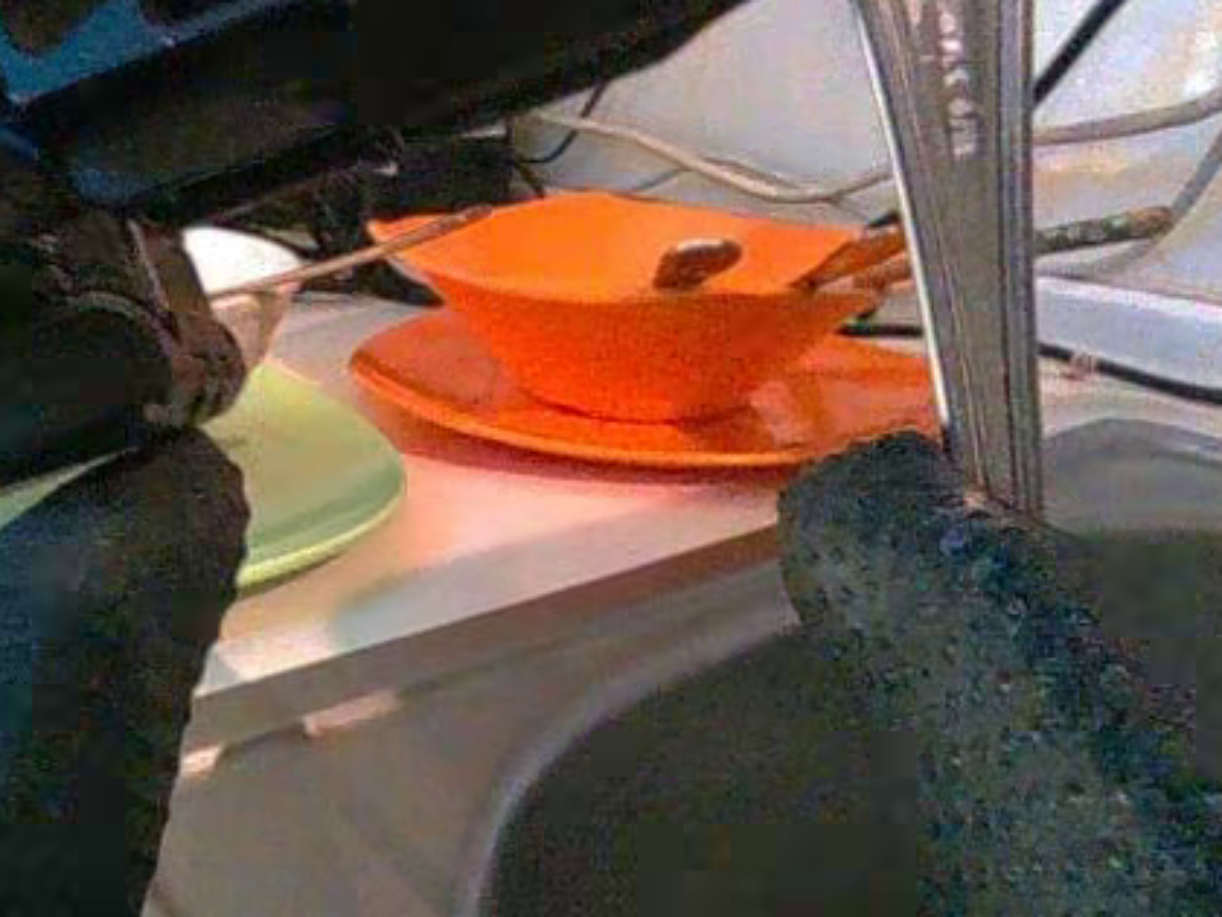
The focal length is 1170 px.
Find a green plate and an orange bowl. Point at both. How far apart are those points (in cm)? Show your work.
Green plate: at (324, 478), depth ≈ 31.8 cm
Orange bowl: at (731, 330), depth ≈ 36.5 cm
Gap in the image plane ≈ 12.9 cm
Depth gap = 36.5 - 31.8 = 4.7 cm
Straight-line distance = √(gap in the image plane² + depth gap²) = √(12.9² + 4.7²) = 13.7 cm
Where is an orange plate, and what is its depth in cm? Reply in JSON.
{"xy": [848, 391], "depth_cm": 40.1}
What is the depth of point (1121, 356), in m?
0.471
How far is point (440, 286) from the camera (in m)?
0.399
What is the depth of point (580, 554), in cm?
31.3
